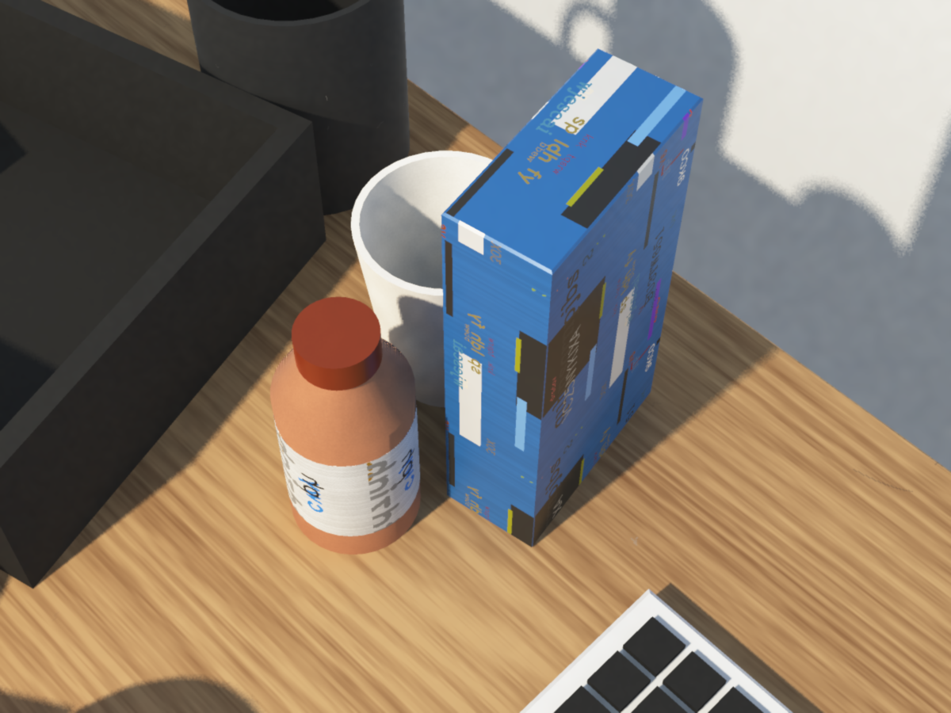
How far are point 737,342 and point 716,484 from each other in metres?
0.07

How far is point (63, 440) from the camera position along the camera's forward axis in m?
0.54

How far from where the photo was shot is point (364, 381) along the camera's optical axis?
0.51 m

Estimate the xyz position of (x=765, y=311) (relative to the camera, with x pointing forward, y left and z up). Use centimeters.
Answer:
(105.8, -20.5, 3.2)

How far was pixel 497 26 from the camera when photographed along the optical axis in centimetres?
108.9

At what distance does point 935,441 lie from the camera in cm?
100.6

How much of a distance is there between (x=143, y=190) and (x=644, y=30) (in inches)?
16.20

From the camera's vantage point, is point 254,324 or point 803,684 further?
point 254,324

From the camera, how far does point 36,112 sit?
70.3 cm

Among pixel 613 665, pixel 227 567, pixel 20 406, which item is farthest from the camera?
pixel 20 406

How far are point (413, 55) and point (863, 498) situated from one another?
0.70m

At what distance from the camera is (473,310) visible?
48.2 centimetres

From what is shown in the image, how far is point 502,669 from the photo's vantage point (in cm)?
55.1

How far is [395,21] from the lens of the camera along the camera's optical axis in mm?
621

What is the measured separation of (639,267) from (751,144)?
472mm

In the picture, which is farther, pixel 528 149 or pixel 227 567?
pixel 227 567

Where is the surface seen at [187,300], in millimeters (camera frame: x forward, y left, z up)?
(580, 111, 22)
